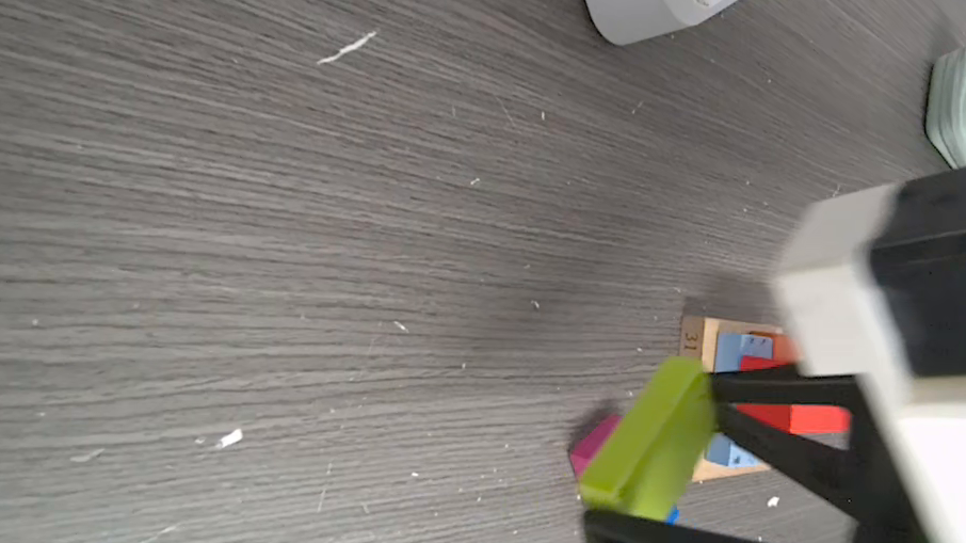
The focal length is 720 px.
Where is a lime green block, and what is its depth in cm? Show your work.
Location: (638, 476)
Edges: (623, 420), (693, 470)
Size in the image = sqrt((693 - 623)^2 + (470 - 420)^2) = 86 px
True size ≈ 2.8 cm
Depth = focal length * true size / size in the image = 720 * 2.8 / 86 = 23.4 cm
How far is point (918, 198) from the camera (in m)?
0.142
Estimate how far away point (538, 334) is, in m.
0.289
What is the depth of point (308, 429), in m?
0.222
